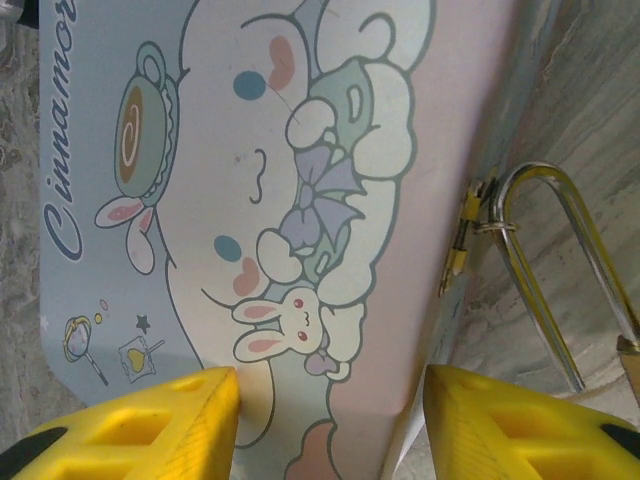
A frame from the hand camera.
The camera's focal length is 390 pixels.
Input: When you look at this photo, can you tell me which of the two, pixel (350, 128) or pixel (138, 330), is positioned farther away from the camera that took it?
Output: pixel (138, 330)
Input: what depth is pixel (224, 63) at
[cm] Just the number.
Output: 7.6
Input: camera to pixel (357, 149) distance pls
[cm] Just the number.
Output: 6.6
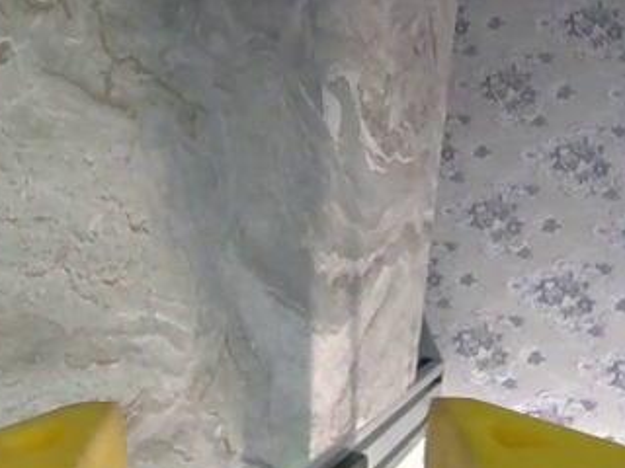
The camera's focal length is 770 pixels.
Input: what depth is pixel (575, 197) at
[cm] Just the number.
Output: 67.0
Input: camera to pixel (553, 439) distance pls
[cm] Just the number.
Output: 8.0
